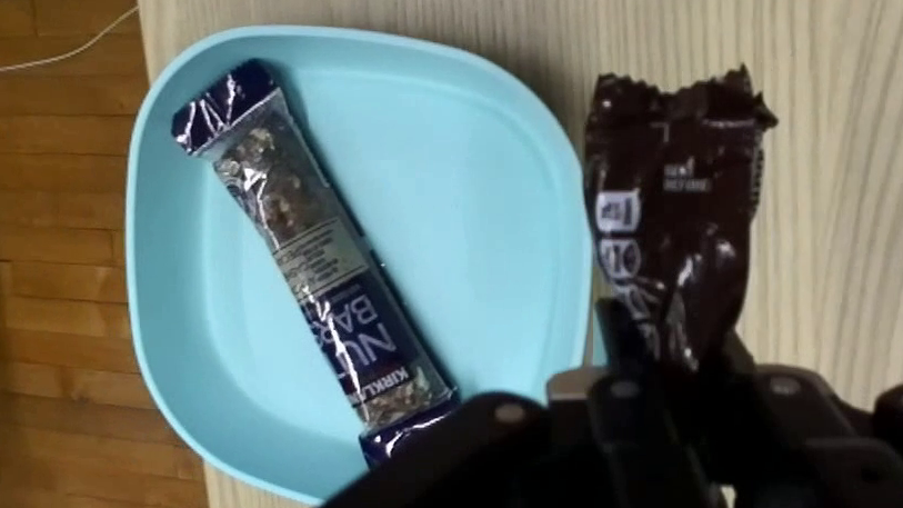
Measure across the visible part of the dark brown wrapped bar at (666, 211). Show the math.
True span ~ 2.7 cm
Endpoints: (587, 198), (751, 225)
Span in the image = sqrt((751 - 587)**2 + (225 - 198)**2) = 166 px
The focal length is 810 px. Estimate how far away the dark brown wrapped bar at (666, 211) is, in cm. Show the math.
Distance from the camera = focal length * true span / span in the image = 810 * 2.7 / 166 = 13.2 cm
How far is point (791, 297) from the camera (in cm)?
29.2
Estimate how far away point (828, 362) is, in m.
0.293
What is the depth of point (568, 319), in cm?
29.7
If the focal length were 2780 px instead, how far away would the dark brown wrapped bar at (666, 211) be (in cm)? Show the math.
Distance from the camera = focal length * true span / span in the image = 2780 * 2.7 / 166 = 45.2 cm
